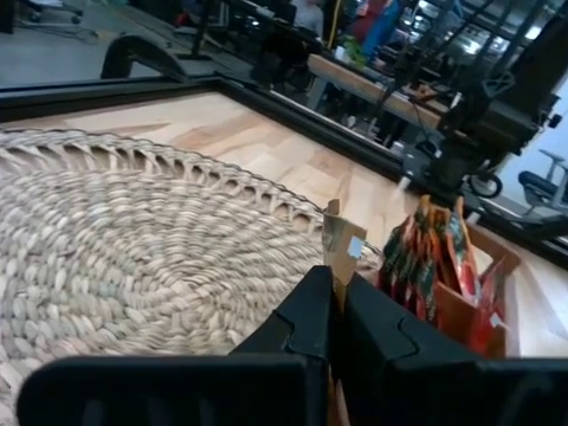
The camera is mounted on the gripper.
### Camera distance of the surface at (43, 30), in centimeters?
313.4

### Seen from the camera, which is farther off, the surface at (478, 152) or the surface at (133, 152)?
surface at (478, 152)

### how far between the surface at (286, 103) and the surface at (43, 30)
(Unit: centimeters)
344.2

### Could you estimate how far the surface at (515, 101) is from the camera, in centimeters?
45.6

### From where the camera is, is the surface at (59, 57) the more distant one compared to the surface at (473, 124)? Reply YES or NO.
YES.

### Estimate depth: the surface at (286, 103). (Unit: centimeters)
60.2

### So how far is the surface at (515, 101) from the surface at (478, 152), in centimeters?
7.6

